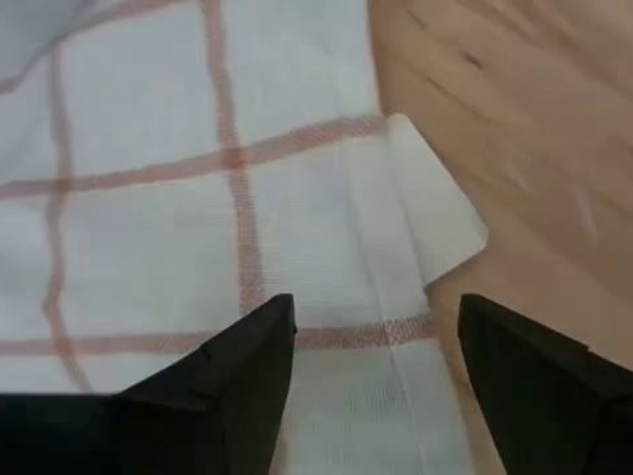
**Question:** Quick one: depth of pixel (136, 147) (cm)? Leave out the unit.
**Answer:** 15.1

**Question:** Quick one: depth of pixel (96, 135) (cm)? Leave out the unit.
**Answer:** 15.5

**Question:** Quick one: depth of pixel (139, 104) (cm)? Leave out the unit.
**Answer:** 15.2

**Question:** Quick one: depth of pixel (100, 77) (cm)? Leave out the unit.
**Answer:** 15.6

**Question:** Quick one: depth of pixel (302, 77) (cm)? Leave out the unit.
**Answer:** 13.8

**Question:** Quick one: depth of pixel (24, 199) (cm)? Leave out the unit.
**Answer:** 16.2

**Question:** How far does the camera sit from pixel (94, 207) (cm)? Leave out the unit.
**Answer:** 15.3

